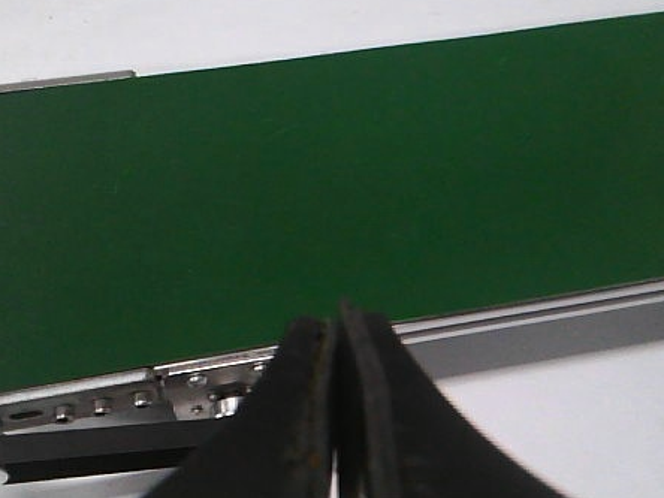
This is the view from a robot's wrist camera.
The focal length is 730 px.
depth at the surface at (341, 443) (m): 0.10
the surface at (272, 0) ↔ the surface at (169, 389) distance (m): 0.30
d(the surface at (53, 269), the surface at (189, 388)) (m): 0.07
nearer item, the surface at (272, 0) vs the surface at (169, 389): surface at (169, 389)
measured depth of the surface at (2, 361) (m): 0.28
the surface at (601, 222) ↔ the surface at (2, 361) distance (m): 0.25
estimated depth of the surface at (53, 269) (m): 0.30
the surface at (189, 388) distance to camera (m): 0.30
